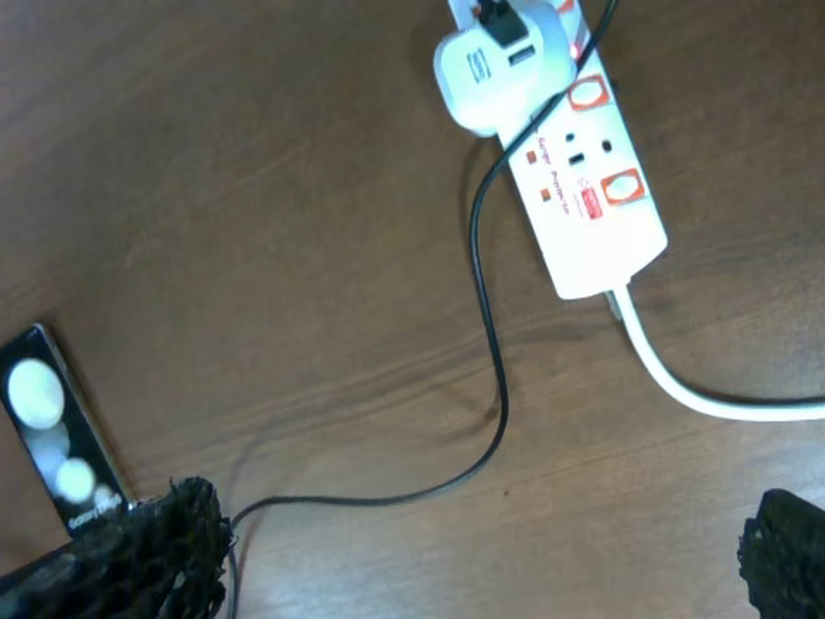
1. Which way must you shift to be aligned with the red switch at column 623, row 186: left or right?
Right.
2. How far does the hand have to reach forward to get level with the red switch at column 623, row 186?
22.6 cm.
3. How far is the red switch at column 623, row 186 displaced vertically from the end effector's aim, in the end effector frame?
Up: 0.6 cm.
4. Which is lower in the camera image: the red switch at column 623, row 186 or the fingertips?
The fingertips.
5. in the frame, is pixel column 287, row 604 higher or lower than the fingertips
Lower.
